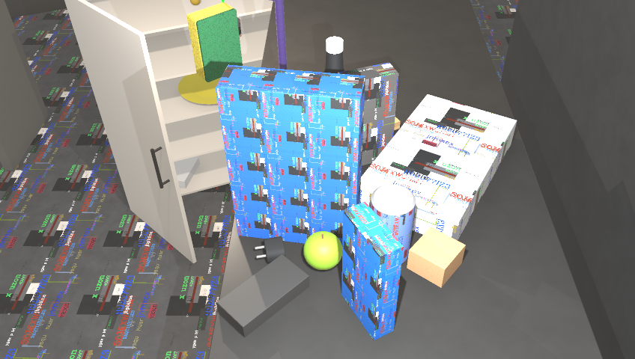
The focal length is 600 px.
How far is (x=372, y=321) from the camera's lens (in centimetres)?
82.2

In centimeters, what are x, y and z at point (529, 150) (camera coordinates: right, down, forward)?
(59.2, -8.1, 167.7)

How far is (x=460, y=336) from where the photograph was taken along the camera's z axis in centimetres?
84.7

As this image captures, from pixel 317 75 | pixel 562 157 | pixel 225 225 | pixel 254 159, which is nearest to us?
pixel 317 75

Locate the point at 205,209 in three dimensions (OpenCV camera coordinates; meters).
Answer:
(-0.433, 0.114, 2.319)

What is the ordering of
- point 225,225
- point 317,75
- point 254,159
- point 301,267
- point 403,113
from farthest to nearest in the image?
point 225,225
point 403,113
point 301,267
point 254,159
point 317,75

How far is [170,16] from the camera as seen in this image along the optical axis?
197.8 cm

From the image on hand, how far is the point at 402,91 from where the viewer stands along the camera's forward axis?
4.301 feet

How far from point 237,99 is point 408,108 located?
0.543 metres

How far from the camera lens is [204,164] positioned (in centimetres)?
250.2

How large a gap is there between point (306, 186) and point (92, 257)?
1.499 metres

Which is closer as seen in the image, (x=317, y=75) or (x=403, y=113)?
(x=317, y=75)

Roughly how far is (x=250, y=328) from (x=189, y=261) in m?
1.324

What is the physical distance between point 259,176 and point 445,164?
1.105ft

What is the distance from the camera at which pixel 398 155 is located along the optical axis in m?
1.056

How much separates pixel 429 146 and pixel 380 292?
0.382m

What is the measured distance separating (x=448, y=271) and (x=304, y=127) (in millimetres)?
312

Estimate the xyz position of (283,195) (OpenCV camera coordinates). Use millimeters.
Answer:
(-52, 25, 918)

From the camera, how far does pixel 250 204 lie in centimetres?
94.4

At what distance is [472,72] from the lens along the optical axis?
4.472ft

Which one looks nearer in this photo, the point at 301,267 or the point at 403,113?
the point at 301,267

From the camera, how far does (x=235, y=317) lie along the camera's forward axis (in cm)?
84.6
